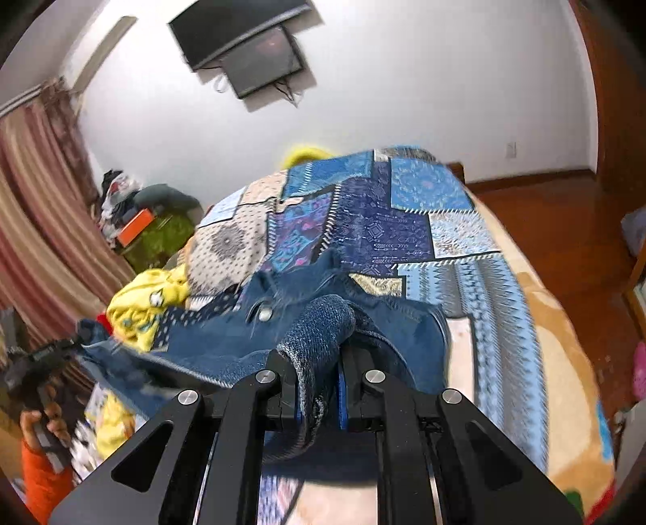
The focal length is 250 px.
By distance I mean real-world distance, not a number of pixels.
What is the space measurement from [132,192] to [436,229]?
5.781ft

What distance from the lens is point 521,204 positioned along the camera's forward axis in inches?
41.25

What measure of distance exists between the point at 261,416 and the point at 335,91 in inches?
53.28

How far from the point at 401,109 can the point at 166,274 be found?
4.190ft

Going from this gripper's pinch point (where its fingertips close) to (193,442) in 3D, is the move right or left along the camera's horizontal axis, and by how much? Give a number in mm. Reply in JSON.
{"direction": "left", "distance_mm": 36}

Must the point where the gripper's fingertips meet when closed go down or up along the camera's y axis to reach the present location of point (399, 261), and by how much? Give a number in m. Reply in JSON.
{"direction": "up", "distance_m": 0.047}

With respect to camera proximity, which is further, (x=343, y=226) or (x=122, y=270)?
(x=122, y=270)

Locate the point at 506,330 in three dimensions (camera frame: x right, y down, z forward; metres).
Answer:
(0.220, 0.073, 0.219)

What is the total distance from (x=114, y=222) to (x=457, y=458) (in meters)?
2.022

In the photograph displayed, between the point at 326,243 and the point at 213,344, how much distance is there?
0.868 feet

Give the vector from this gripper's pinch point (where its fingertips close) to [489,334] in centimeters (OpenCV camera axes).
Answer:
(19.9, 4.1, 9.9)

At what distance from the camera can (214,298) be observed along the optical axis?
1.823ft

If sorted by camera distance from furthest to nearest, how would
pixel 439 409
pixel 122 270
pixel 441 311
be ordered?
pixel 122 270 > pixel 441 311 > pixel 439 409

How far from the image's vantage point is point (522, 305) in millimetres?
228

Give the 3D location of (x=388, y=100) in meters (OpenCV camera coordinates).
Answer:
(0.372, -0.850, 1.025)

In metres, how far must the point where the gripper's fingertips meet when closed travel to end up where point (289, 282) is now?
0.252

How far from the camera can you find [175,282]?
1.972 ft

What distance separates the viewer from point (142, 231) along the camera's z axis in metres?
1.276

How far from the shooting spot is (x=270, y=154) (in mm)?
1317

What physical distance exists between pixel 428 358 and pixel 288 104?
4.345ft

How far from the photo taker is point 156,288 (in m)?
0.562

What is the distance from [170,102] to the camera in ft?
3.572

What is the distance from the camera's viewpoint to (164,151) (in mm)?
1322

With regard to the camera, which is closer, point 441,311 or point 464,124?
point 441,311

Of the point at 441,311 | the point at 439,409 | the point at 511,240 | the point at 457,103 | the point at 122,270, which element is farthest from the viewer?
the point at 122,270

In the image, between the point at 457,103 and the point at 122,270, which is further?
the point at 122,270

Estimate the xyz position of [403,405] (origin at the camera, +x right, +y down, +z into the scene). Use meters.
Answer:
(0.027, 0.042, 0.064)
